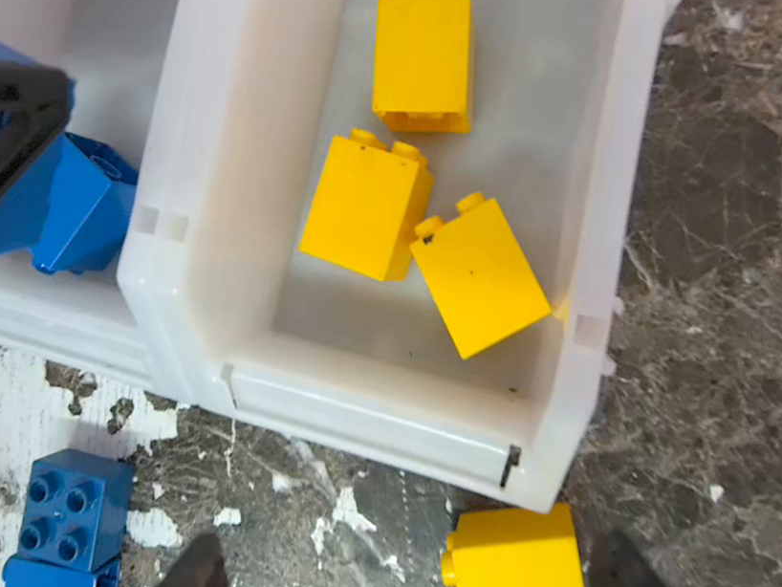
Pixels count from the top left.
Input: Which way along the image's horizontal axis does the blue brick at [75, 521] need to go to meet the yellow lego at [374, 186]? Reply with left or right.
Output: right
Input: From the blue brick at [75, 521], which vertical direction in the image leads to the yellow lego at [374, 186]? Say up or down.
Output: up
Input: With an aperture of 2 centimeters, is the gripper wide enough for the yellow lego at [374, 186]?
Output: No.
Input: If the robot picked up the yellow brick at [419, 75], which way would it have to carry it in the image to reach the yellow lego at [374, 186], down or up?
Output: down
